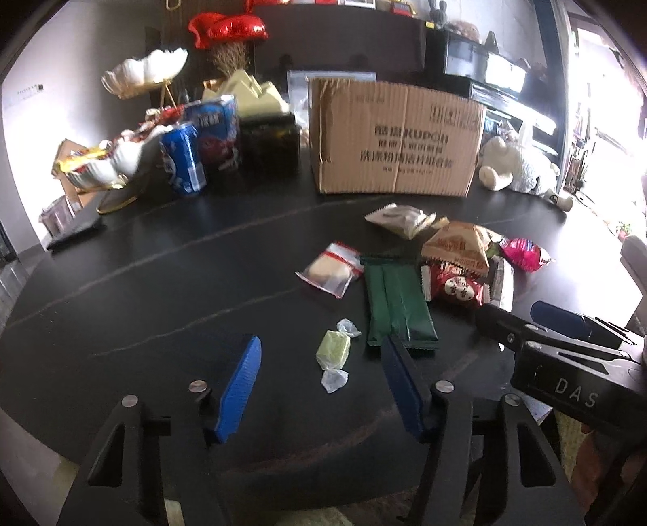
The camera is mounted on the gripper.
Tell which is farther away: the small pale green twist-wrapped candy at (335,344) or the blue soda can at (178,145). The blue soda can
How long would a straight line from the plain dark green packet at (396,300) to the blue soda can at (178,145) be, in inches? 13.1 inches
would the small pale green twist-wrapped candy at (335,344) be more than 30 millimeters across No
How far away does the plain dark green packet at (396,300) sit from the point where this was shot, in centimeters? 18.2 centimeters
